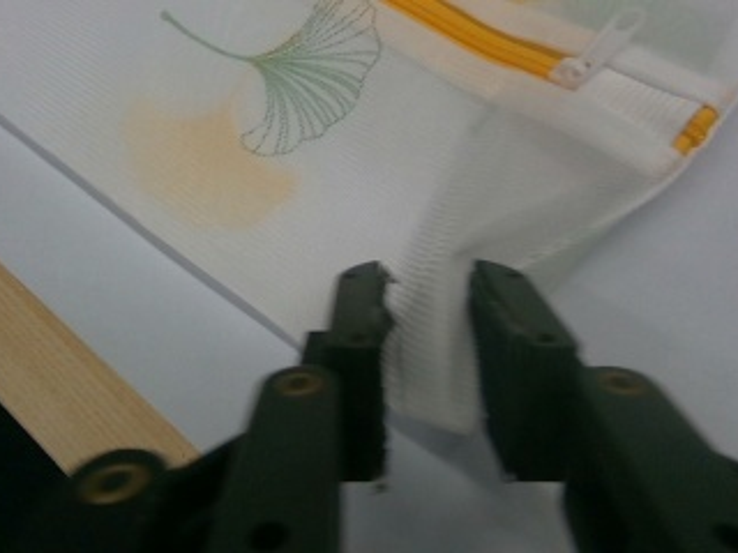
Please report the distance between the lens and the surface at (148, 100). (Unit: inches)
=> About 6.6 in
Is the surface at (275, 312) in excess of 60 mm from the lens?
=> Yep
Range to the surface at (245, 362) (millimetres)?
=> About 132 mm
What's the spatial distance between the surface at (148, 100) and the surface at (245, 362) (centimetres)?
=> About 9.8 cm
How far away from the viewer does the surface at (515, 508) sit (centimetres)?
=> About 9.8 cm
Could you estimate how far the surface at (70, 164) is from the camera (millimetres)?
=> About 169 mm
